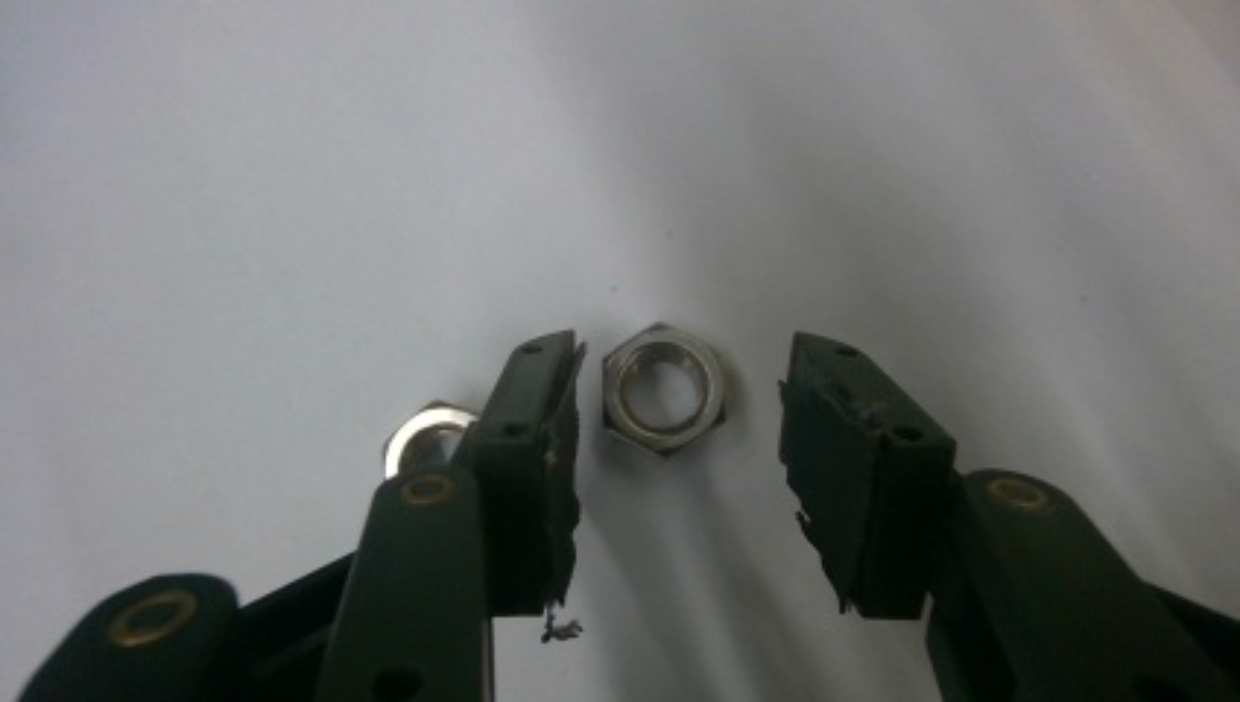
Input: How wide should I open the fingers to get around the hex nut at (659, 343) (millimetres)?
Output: 20 millimetres
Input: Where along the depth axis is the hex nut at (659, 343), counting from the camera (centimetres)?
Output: 11.1 centimetres
